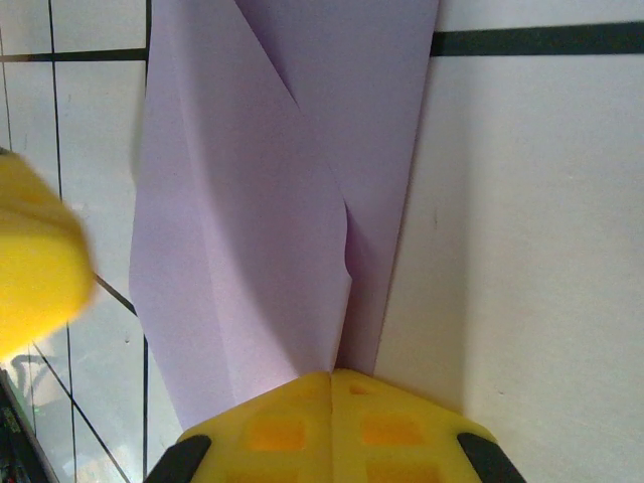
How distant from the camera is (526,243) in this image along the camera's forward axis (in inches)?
2.49

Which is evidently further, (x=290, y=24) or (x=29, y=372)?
(x=29, y=372)

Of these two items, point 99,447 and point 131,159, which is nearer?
point 131,159

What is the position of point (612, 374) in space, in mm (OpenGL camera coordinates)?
(43, -19, -58)

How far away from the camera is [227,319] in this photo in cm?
12.0

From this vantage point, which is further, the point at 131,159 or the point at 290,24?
the point at 131,159

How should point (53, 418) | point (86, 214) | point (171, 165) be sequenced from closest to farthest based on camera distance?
point (171, 165) < point (86, 214) < point (53, 418)

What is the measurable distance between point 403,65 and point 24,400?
0.44 meters

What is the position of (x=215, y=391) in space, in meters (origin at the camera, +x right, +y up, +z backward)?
(-0.035, -0.048, -0.131)

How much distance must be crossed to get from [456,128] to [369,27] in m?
0.03

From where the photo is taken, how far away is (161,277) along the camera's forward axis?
146mm

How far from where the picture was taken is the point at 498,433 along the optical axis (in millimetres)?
70

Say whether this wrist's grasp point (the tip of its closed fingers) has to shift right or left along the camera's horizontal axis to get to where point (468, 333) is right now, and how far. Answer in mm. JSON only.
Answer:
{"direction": "right", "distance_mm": 25}

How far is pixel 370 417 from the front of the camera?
7.0cm

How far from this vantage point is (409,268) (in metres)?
0.08

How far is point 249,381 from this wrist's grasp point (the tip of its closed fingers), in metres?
0.03

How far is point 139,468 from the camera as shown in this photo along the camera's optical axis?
0.618 ft

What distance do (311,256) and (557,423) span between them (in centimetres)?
5.7

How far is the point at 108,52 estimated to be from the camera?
0.15m

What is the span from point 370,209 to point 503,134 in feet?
0.09

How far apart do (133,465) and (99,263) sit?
0.10m

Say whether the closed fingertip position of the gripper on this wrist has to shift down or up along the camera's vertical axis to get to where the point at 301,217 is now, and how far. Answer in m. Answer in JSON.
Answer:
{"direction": "up", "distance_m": 0.041}

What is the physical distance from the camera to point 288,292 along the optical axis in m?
0.10

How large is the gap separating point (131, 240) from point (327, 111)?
112 mm

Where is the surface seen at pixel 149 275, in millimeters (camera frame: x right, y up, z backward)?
(-66, -11, -152)

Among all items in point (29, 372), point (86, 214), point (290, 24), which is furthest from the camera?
point (29, 372)

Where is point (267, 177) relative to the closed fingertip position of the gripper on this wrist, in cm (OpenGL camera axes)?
(-1.6, 5.2, -0.7)
